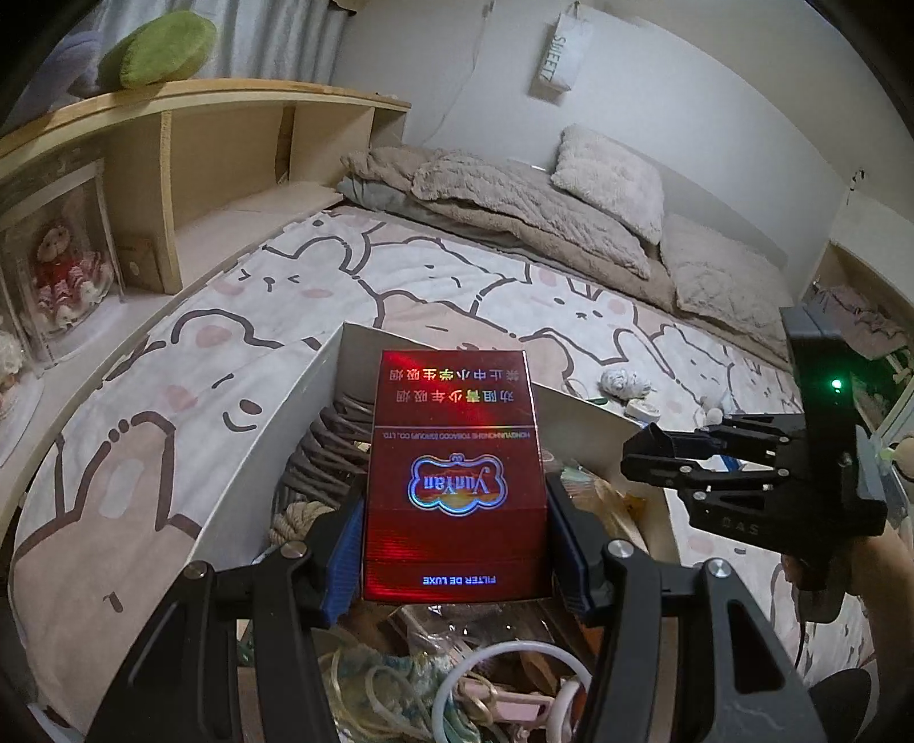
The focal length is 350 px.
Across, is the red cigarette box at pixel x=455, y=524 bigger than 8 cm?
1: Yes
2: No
2
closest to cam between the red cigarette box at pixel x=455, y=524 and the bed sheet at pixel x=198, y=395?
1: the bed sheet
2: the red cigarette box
2
